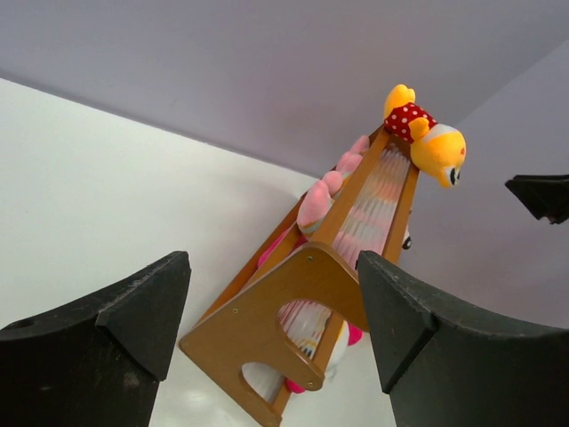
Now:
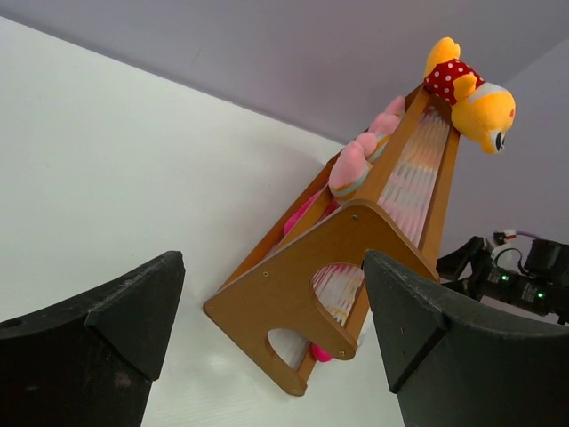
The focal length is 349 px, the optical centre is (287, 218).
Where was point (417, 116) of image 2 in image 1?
[377, 155]
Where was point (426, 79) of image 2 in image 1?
[385, 121]
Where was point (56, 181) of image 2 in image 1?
[35, 227]
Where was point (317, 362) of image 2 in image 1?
[292, 394]
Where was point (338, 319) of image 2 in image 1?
[307, 351]
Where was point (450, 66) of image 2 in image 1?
[405, 109]
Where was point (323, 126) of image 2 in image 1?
[296, 162]
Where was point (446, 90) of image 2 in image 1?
[404, 131]
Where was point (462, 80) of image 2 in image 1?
[416, 122]
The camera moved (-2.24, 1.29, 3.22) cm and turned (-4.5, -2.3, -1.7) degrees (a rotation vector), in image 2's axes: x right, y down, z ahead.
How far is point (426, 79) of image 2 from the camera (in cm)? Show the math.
Match in image 1: (385, 121)
Lens distortion: small
Without the rotation = (385, 121) rotated by (4.5, 2.3, 1.7) degrees = (406, 93)
Disparity in x = 406 - 426 = -20 px
Pixels from centre = 406 - 287 = 119 px
Depth = (focal length × move right - pixels from centre × move ahead) / disparity = (349 × (-2.24) - 119 × 3.22) / (-20) = (-781.76 - 383.18) / (-20) = -1164.94 / (-20) = 58.2 cm
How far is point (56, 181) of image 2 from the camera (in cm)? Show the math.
Match in image 1: (35, 227)
Lens distortion: small
Without the rotation = (35, 227) rotated by (4.5, 2.3, 1.7) degrees = (56, 193)
Disparity in y = 193 - 181 = 12 px
Pixels from centre = 193 - 218 = -25 px
Depth = (focal length × move down - pixels from centre × move ahead) / disparity = (349 × 1.29 - (-25) × 3.22) / 12 = (450.21 - (-80.5)) / 12 = 530.71 / 12 = 44.2 cm
